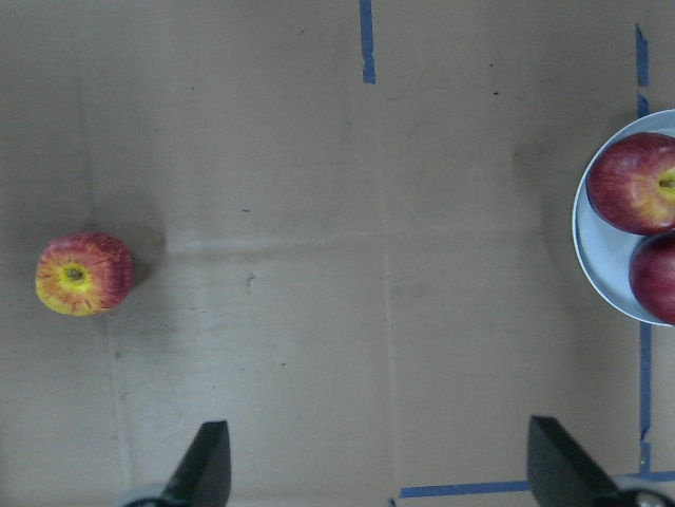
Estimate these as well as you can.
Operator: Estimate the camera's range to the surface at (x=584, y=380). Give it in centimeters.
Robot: About 44.5 cm.
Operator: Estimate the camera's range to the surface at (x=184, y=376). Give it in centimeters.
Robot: About 44.2 cm.
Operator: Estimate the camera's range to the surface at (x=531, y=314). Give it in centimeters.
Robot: About 43.9 cm.
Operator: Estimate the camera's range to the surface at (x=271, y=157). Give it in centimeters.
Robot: About 42.4 cm.
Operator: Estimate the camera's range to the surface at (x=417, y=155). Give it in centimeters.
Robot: About 42.4 cm.
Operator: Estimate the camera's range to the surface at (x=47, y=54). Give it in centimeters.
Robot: About 41.3 cm.
